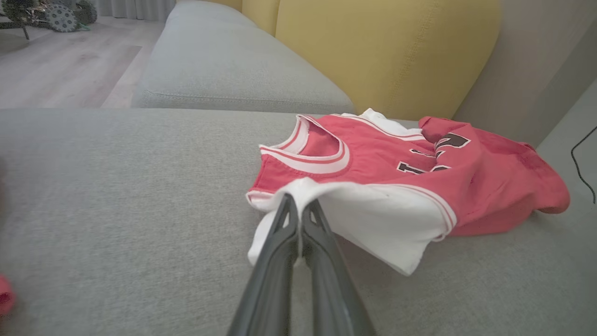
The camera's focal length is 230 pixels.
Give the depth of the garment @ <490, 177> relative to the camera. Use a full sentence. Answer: Measured from the camera, the garment @ <490, 177> is 23.0 cm away.
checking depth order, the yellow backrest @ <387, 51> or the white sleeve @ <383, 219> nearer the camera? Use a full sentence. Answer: Weighing the yellow backrest @ <387, 51> against the white sleeve @ <383, 219> for camera distance, the nearer is the white sleeve.
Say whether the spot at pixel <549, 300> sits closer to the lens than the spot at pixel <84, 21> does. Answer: Yes.
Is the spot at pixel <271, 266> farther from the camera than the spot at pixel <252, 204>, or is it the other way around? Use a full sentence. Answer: Ranking the spot at pixel <271, 266> and the spot at pixel <252, 204> by depth, the farther comes out as the spot at pixel <252, 204>.
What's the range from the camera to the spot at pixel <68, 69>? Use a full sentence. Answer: Looking through the camera, the spot at pixel <68, 69> is about 121.9 cm away.
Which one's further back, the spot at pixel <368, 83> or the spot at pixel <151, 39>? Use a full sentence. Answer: For the spot at pixel <368, 83> versus the spot at pixel <151, 39>, the deeper object is the spot at pixel <151, 39>.
